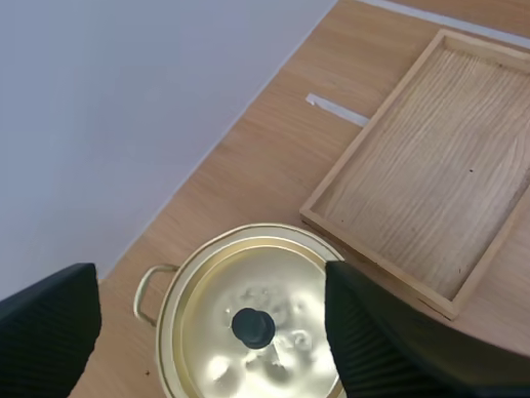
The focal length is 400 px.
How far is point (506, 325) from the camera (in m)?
0.32
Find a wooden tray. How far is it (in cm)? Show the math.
Pixel: (432, 186)
Edges: (382, 105), (528, 205)
Apparent size = sqrt((528 - 382)**2 + (205 - 105)**2) = 177 px
True size ~ 16.1 cm
Distance from the camera = focal length * true size / apparent size = 400 * 16.1 / 177 = 36.4 cm
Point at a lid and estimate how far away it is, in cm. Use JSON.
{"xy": [247, 359], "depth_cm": 29.4}
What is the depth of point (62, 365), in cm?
9.3
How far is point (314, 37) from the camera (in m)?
0.52
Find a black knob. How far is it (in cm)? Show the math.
Pixel: (253, 326)
Edges: (238, 312), (269, 342)
Apparent size = sqrt((269 - 238)**2 + (342 - 312)**2) = 43 px
True size ~ 3.2 cm
Distance from the camera = focal length * true size / apparent size = 400 * 3.2 / 43 = 29.8 cm
